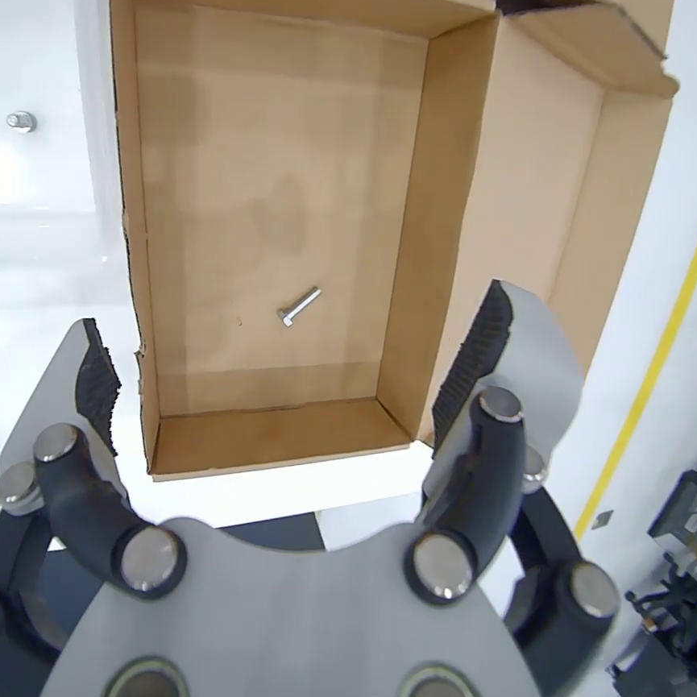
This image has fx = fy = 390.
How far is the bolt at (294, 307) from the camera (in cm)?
32.5
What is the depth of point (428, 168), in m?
0.289
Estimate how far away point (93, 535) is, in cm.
6.4
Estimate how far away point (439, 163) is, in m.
0.279
